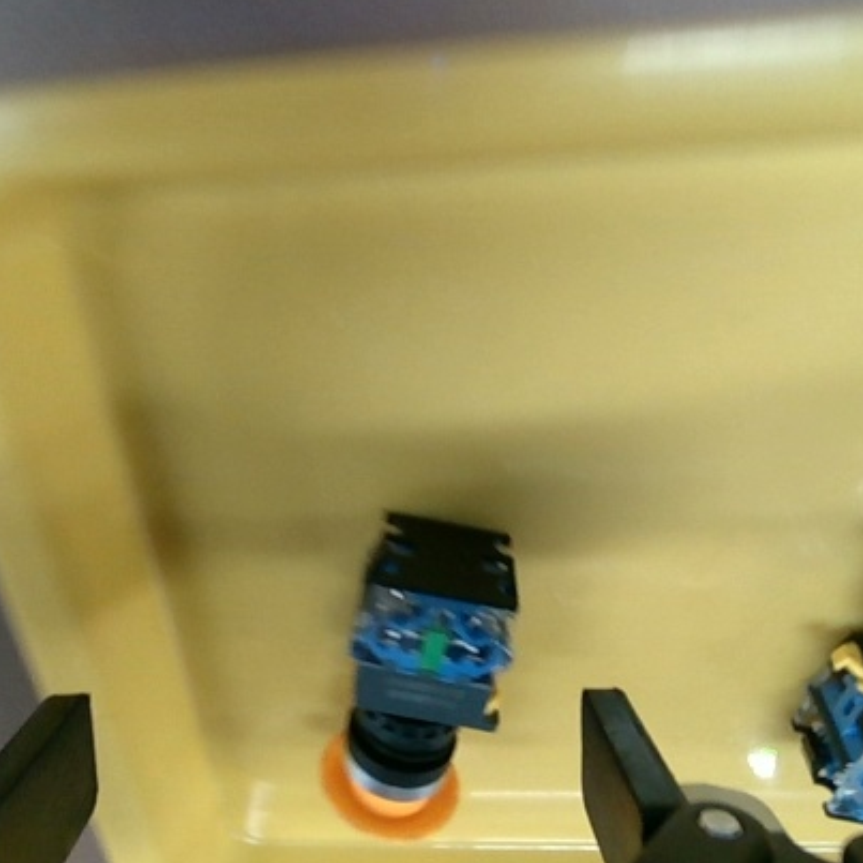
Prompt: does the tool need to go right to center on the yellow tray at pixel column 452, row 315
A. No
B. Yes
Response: B

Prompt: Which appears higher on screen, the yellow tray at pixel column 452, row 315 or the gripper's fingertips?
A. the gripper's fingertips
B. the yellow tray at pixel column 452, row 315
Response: B

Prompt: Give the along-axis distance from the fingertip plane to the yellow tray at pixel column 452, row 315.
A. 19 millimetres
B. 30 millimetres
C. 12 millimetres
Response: B

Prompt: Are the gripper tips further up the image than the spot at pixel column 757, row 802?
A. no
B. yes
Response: B

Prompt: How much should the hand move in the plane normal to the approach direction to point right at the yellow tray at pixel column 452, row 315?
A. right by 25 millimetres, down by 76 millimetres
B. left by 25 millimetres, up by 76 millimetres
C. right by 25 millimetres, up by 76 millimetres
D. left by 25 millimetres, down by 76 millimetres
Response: C

